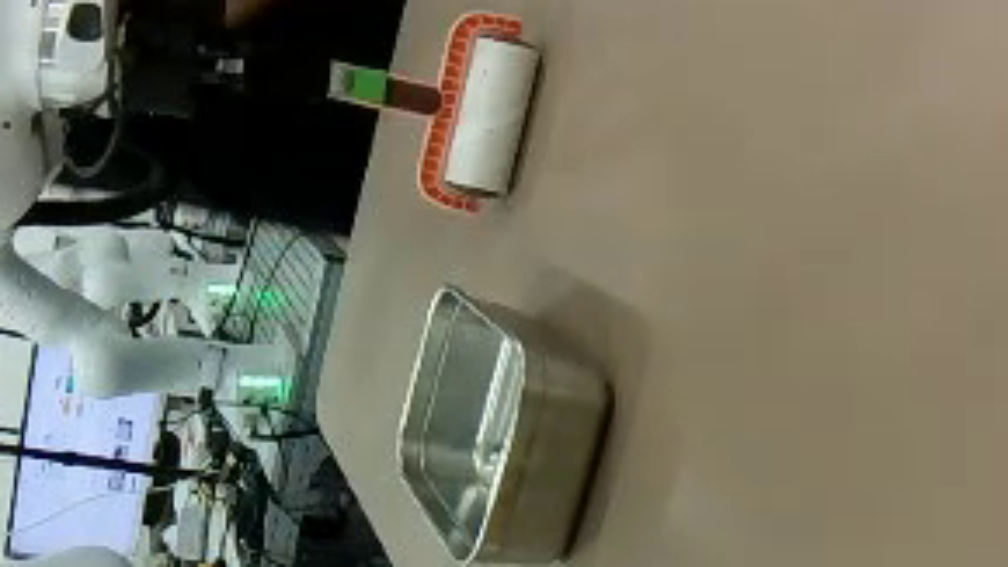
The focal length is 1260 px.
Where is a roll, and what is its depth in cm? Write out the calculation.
Pixel: (505, 67)
Edges: (473, 194), (509, 38)
Size in pixels = √((509 - 473)² + (194 - 38)²) = 160 px
Physical size ≈ 10.8 cm
Distance from the camera = focal length · physical size / size in pixels = 1260 · 10.8 / 160 = 85.0 cm
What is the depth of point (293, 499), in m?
2.342
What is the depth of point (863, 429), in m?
0.445
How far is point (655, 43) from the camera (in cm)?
65.6
